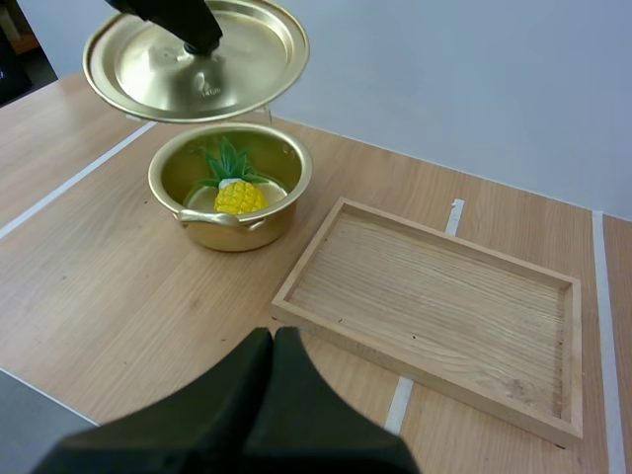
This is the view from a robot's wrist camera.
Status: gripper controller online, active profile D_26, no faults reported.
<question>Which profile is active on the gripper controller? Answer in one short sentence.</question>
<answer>The active profile is D_26.</answer>
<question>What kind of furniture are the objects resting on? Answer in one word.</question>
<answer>Table</answer>
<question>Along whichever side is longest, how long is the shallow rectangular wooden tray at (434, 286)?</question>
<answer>Approx. 260 mm</answer>
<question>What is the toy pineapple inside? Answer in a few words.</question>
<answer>A gold-coloured metal pot</answer>
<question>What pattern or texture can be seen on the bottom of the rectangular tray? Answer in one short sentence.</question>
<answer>It has a visible wood grain.</answer>
